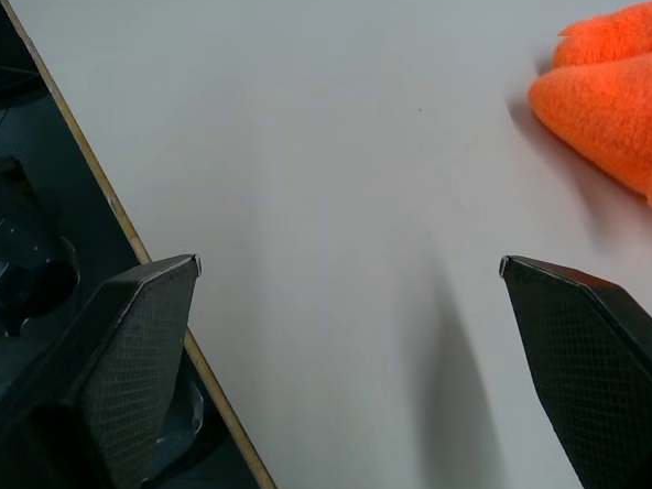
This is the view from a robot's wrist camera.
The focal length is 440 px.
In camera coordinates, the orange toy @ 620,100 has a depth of 0.146 metres.
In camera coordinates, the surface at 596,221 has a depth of 0.155 metres.
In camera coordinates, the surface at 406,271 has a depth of 0.145 metres.
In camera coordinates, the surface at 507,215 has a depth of 0.158 metres.
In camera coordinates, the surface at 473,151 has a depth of 0.173 metres.
